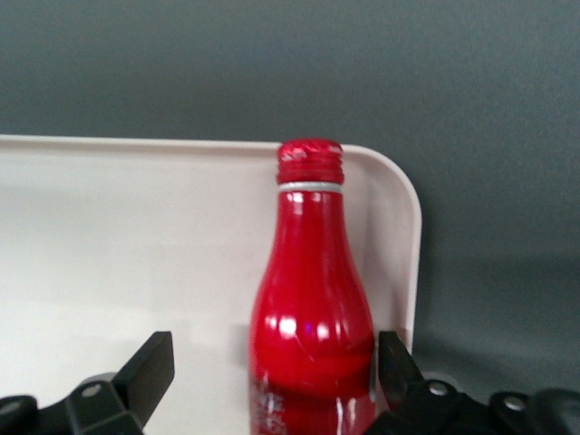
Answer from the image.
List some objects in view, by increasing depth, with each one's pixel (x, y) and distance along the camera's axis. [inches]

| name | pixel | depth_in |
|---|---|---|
| red bottle | [312, 337] | 5.0 |
| white plastic tray | [106, 245] | 7.9 |

